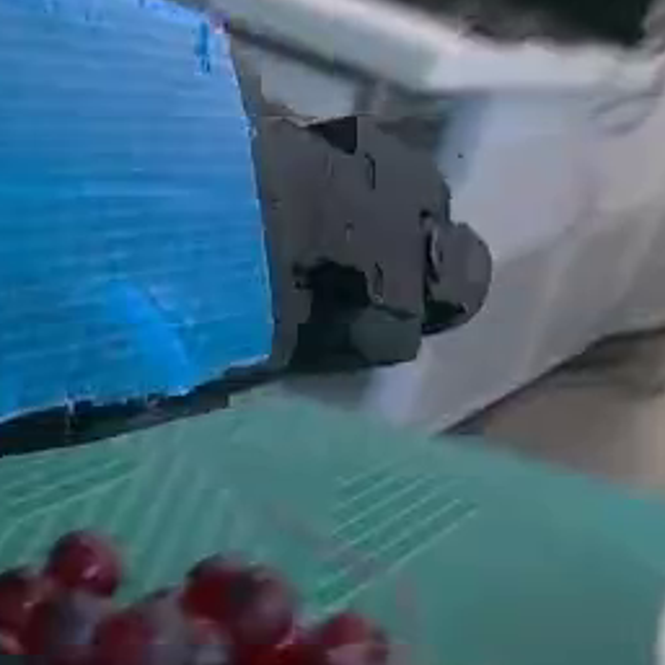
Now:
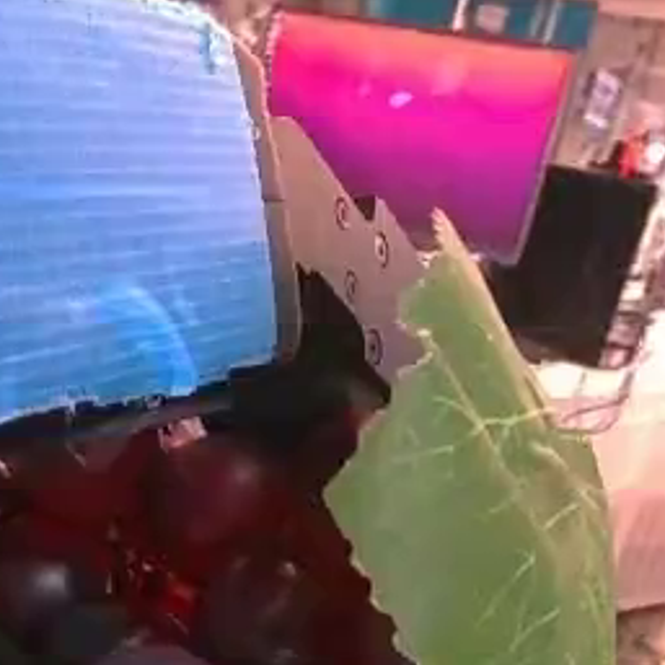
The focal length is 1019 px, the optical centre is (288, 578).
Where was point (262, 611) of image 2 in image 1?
moved
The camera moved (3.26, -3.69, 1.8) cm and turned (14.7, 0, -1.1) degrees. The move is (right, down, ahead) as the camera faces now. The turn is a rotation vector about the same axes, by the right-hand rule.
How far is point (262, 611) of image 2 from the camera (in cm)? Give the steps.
In image 1: it moved, so can't triangulate
Depth ≈ 11.3 cm
